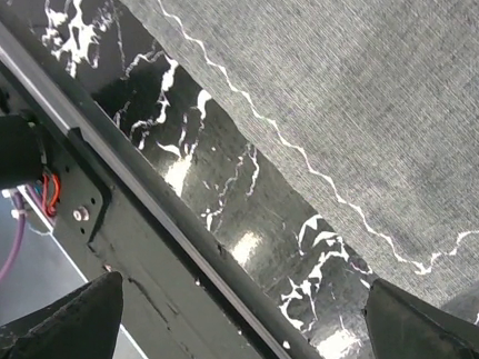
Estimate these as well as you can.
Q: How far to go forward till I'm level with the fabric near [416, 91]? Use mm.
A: About 97 mm.
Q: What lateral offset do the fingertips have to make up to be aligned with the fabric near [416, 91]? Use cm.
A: 8.2 cm to the right or so.
